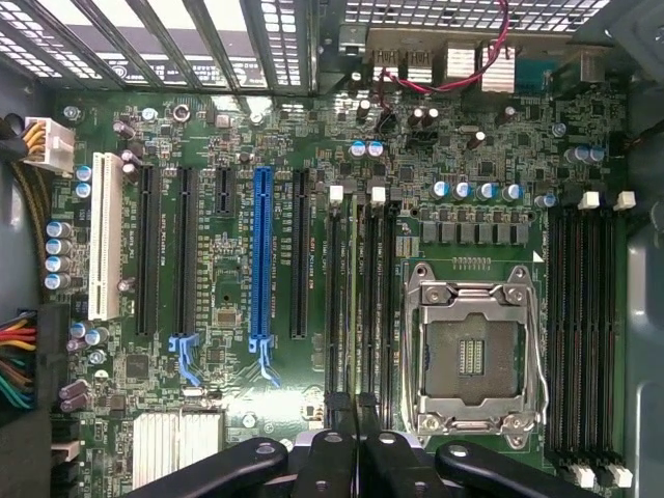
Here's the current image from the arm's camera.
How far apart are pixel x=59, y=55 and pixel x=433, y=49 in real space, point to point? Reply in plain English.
The vector from pixel x=59, y=55 to pixel x=433, y=49 has a length of 18.0 centimeters.
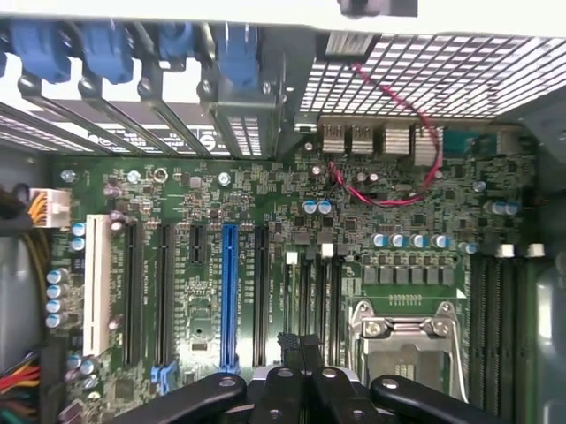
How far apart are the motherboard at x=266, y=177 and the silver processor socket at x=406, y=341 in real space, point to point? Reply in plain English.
The vector from the motherboard at x=266, y=177 to the silver processor socket at x=406, y=341 has a length of 14.0 centimeters.
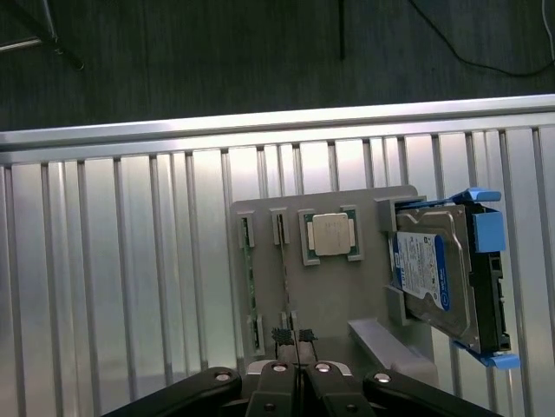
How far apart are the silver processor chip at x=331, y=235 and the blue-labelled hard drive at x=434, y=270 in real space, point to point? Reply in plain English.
The vector from the silver processor chip at x=331, y=235 to the blue-labelled hard drive at x=434, y=270 has a length of 11.2 centimeters.
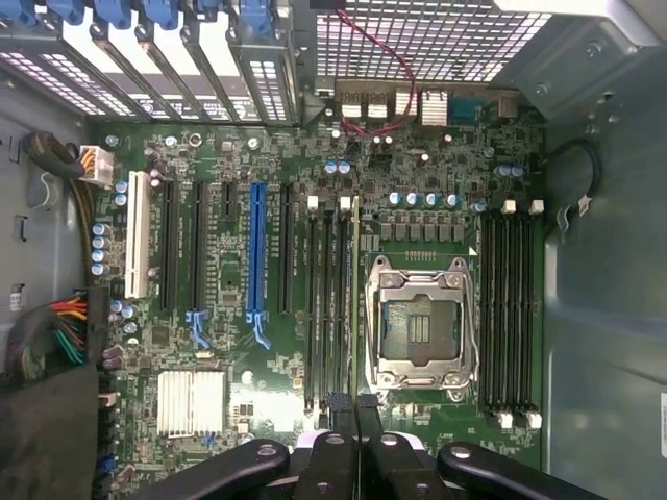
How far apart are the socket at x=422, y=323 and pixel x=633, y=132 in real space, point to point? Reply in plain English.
The vector from the socket at x=422, y=323 to pixel x=633, y=132 has a length of 16.8 centimeters.
